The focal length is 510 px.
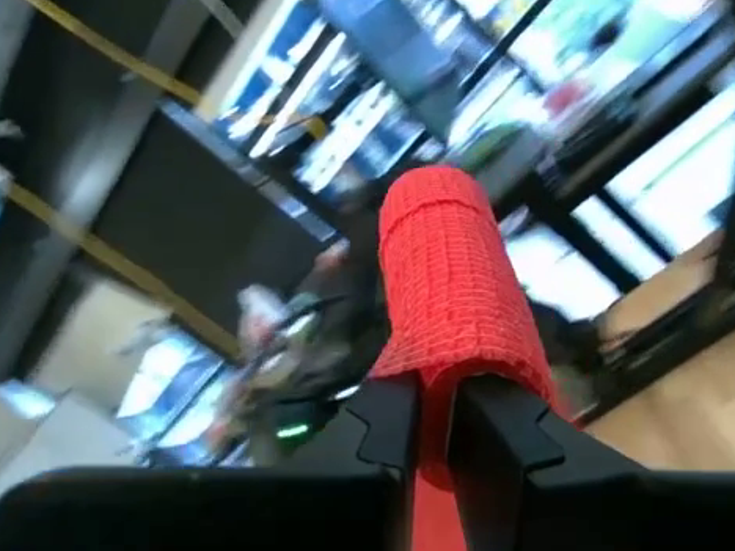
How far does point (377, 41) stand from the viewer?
99.7 cm

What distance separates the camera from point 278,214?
142.69 inches

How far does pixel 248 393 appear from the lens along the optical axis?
2598 mm

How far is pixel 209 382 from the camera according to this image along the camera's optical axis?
14.987 feet

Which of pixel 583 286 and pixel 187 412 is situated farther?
pixel 187 412

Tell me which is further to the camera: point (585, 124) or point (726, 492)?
point (585, 124)

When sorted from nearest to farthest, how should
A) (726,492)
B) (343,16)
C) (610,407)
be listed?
(726,492) < (610,407) < (343,16)

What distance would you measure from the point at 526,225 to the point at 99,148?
352.5 centimetres

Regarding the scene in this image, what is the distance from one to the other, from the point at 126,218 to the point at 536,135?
11.511ft

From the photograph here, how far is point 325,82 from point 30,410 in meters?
4.876

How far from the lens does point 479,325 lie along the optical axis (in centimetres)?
9.2

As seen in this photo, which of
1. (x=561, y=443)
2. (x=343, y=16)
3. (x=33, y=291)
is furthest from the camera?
(x=33, y=291)

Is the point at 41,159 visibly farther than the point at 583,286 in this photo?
Yes

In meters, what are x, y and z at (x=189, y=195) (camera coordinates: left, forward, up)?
(1.279, 3.675, 0.576)

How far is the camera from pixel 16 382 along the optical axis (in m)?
4.775

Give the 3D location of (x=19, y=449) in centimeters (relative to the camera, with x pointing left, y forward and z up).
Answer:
(302.9, 443.0, -151.8)

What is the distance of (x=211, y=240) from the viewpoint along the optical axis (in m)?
3.762

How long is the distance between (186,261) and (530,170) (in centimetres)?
333.8

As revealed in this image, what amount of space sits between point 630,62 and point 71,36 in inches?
142.74

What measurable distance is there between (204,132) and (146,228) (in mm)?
871

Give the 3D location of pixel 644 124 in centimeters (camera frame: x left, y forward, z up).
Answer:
(-48.1, 86.4, 26.2)

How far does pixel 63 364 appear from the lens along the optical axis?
470.7 cm

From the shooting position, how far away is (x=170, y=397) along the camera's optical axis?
468.0cm
